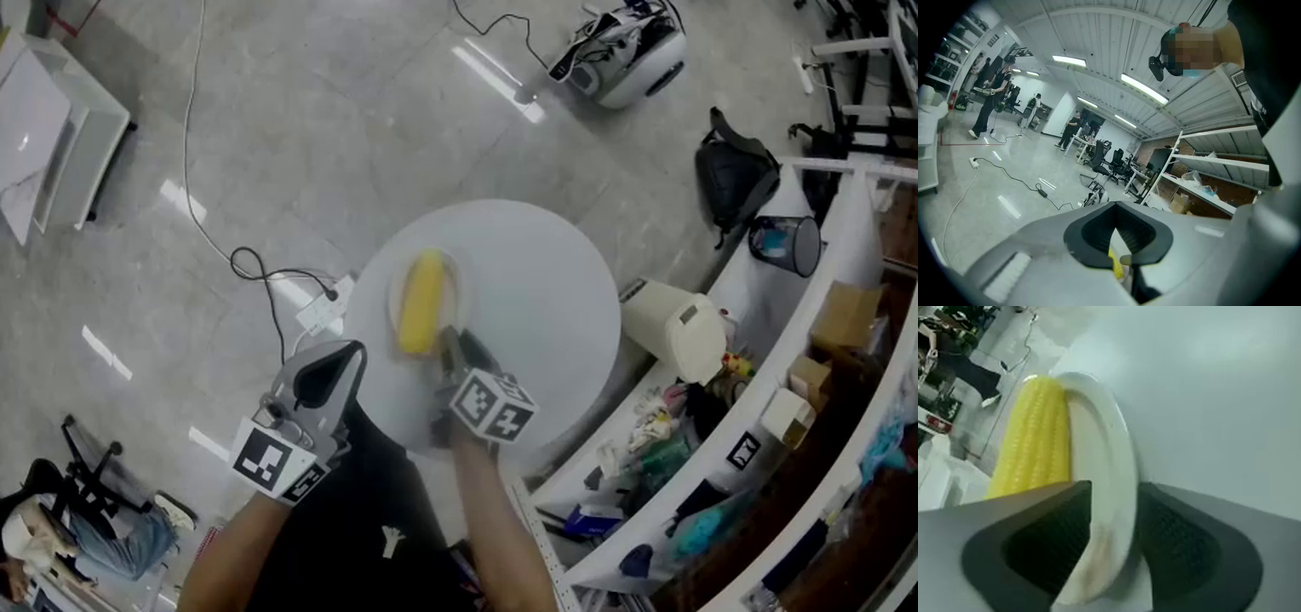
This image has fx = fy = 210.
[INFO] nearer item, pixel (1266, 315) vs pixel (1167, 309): pixel (1266, 315)
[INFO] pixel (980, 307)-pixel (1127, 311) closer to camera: pixel (1127, 311)
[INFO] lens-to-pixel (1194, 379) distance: 4.5 inches
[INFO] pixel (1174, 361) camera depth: 4.9 inches
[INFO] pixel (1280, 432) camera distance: 3.2 inches
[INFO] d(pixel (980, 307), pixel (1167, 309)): 197.3 inches
